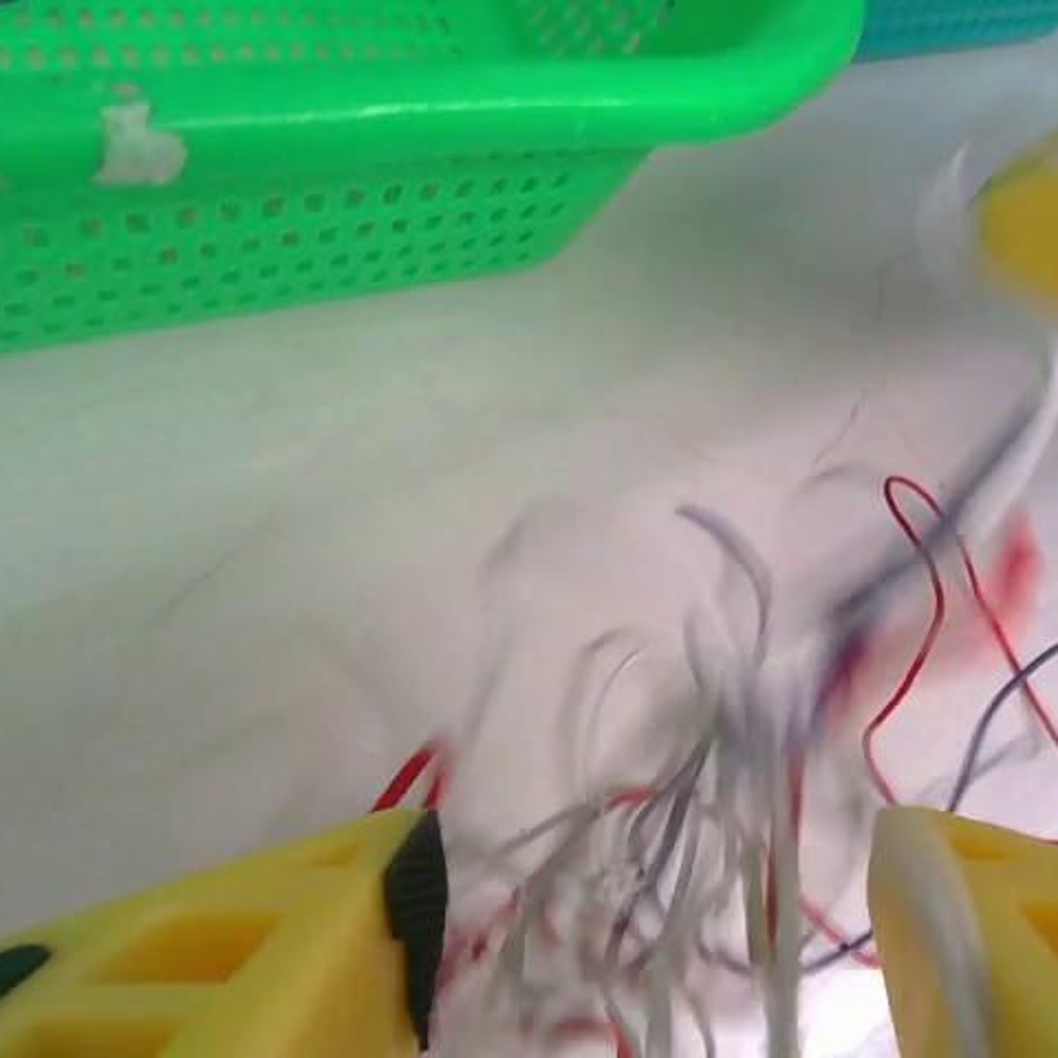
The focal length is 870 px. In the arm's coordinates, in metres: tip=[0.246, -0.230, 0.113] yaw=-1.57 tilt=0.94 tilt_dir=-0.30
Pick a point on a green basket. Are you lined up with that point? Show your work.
Green basket: pixel (157, 164)
Spot straight below the gripper: (477, 889)
Gap right in the picture ~ -0.065 m
Gap up in the picture ~ 0.078 m
Picture right, in the arm's axes = (cos(yaw), sin(yaw)) = (cos(-1.57), sin(-1.57)) = (0.001, -1.000)
Picture up, in the arm's axes = (-sin(yaw), cos(yaw)) = (1.000, 0.001)
Move = gap right * picture right + gap up * picture up = -0.065 * (0.001, -1.000) + 0.078 * (1.000, 0.001) = (0.078, 0.065) m
New position = tip + move = (0.246, -0.230) + (0.078, 0.065) = (0.324, -0.165) m
Distance to move = sqrt(0.078**2 + 0.065**2) = 0.102 m
Lined up (within 0.02 m)? 0.102 >= 0.02, so no
